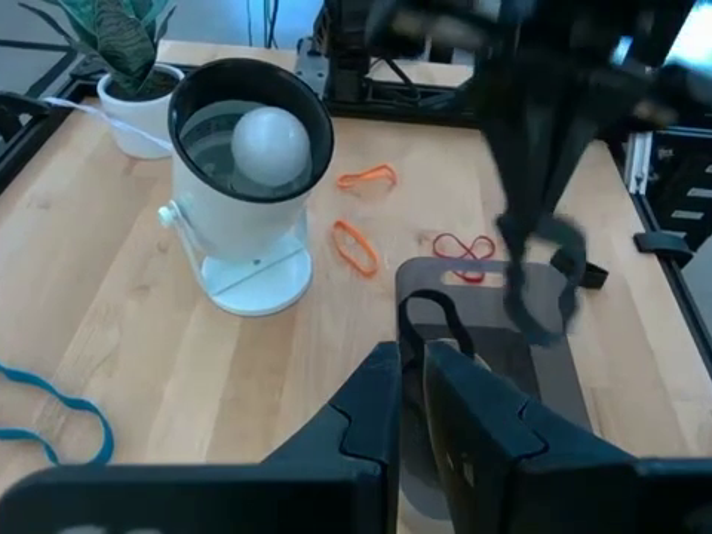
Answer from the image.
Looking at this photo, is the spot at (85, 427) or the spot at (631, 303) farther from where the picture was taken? The spot at (631, 303).
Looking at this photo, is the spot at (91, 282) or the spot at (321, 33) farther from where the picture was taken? The spot at (321, 33).
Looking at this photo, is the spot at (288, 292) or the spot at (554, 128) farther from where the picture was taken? The spot at (288, 292).
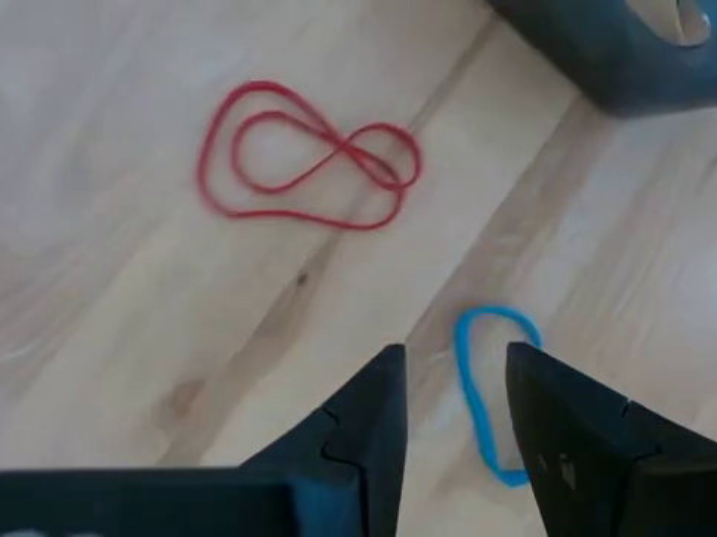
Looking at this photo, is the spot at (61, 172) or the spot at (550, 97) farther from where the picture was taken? The spot at (550, 97).
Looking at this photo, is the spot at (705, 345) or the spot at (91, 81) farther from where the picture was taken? The spot at (705, 345).
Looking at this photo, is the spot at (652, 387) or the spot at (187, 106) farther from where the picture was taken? The spot at (652, 387).
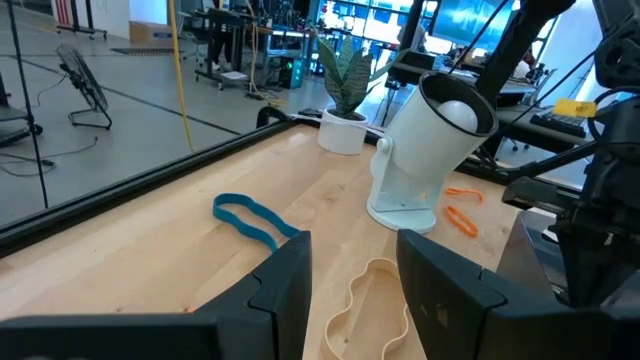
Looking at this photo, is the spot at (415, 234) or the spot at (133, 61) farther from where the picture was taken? The spot at (133, 61).
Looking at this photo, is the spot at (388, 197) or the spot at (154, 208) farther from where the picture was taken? The spot at (388, 197).
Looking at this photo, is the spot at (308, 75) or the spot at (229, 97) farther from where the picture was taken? The spot at (308, 75).
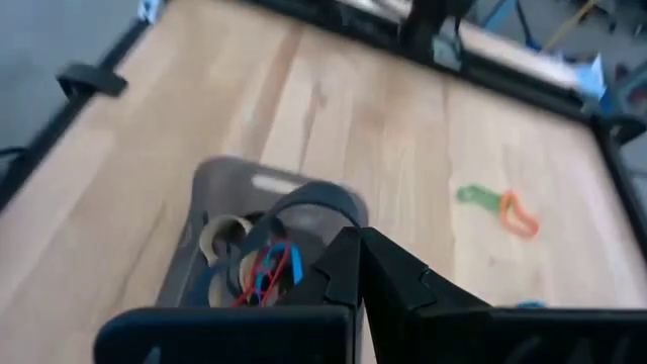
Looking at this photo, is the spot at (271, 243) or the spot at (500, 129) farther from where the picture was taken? The spot at (500, 129).
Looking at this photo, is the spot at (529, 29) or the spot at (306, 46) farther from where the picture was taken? The spot at (529, 29).
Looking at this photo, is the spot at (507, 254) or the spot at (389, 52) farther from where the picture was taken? The spot at (389, 52).
